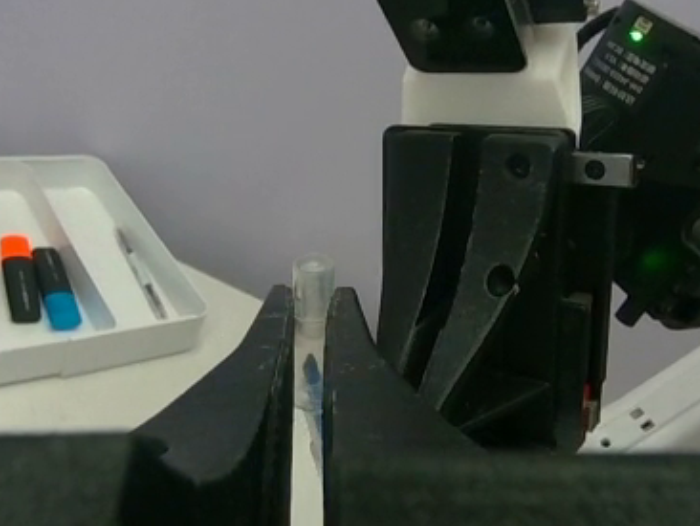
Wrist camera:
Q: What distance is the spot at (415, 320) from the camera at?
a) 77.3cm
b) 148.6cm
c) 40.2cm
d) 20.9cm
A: d) 20.9cm
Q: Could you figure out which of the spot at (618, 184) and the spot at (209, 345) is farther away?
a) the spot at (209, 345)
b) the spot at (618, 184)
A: a) the spot at (209, 345)
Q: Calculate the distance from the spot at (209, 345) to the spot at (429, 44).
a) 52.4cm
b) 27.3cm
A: a) 52.4cm
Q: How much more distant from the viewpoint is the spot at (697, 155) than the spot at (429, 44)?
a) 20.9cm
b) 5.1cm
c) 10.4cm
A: b) 5.1cm
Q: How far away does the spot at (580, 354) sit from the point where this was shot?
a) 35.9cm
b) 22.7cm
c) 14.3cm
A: b) 22.7cm
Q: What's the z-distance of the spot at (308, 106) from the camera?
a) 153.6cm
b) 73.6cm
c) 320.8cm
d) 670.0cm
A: b) 73.6cm
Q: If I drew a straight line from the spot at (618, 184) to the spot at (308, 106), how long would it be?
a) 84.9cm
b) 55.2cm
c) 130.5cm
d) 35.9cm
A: b) 55.2cm
